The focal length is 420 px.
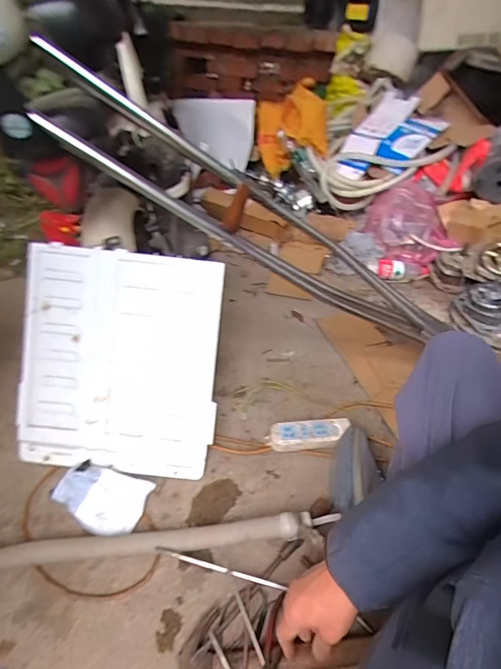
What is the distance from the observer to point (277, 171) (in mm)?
1578

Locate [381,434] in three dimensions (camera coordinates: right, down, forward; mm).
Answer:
(274, 208, 870)

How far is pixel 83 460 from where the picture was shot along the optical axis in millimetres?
788

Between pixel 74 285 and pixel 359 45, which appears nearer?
pixel 74 285

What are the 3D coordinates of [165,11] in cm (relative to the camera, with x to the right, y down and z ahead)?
(-27.9, -106.5, 137.0)

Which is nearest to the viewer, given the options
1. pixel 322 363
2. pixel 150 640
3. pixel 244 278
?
pixel 150 640

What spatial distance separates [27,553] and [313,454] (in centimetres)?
51.3

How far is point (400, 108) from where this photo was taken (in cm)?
148.3

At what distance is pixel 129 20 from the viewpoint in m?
1.13

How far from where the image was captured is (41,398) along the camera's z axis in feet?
2.53

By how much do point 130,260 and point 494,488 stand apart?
0.64 m

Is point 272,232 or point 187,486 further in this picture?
point 272,232

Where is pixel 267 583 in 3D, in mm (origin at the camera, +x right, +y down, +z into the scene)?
(25, 378, 632)

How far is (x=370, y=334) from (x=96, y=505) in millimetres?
735

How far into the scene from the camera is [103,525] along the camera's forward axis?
70.3 cm

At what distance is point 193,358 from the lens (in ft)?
2.58

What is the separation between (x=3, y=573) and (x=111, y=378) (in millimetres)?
344

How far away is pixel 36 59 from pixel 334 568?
0.80 metres

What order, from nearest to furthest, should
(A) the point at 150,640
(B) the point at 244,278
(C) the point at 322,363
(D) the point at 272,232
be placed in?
(A) the point at 150,640 → (C) the point at 322,363 → (B) the point at 244,278 → (D) the point at 272,232

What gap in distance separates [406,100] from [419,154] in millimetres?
236

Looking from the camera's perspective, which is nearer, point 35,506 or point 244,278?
point 35,506

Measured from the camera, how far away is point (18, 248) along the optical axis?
1330 millimetres

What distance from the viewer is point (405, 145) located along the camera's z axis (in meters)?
1.37
